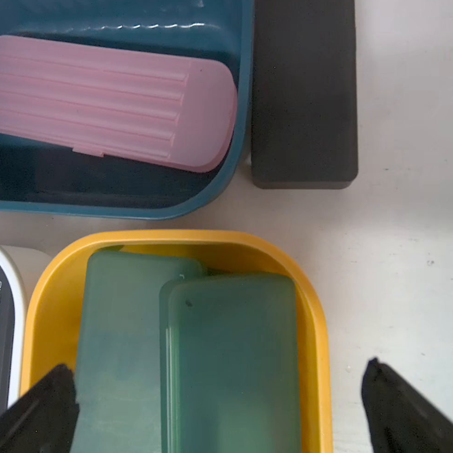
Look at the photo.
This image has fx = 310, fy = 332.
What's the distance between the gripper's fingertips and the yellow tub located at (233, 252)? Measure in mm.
It measures 82 mm.
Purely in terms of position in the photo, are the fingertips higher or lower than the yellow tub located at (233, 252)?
In the photo, the fingertips appear lower than the yellow tub located at (233, 252).
